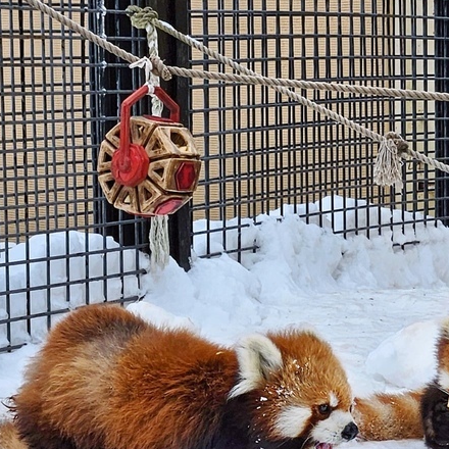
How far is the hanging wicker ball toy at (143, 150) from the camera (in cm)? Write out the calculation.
Endpoints: (144, 84), (144, 216)
Real size ≈ 35.5 cm
Size in the image = 216 - 84 = 132 px
Focal length ≈ 1210 px
Depth = focal length × real size / size in the image = 1210 × 35.5 / 132 = 325.4 cm
